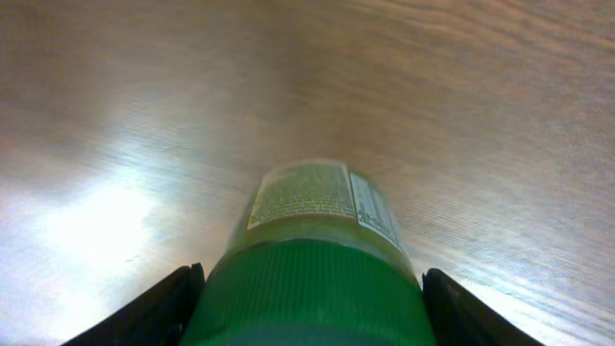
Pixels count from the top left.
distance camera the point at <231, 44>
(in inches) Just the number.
8.2

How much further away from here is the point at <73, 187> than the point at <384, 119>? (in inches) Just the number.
3.2

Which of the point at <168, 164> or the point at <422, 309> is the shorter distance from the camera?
point at <422, 309>

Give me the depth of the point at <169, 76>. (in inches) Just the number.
8.8

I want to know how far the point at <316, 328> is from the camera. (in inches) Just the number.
2.4

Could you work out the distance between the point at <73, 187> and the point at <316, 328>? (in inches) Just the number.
12.1

